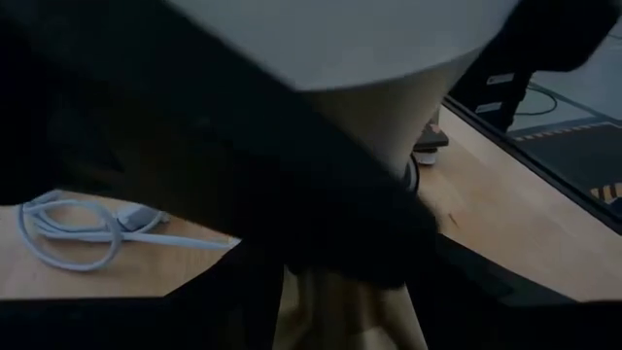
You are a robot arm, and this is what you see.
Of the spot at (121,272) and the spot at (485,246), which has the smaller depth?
The spot at (121,272)
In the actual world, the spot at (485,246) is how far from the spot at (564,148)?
Around 165.4 centimetres
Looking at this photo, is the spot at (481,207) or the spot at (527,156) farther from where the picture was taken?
The spot at (527,156)
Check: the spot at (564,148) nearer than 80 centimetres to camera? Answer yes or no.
No
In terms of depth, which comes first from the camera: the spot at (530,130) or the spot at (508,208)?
The spot at (508,208)
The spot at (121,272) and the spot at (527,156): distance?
Around 31.2 centimetres
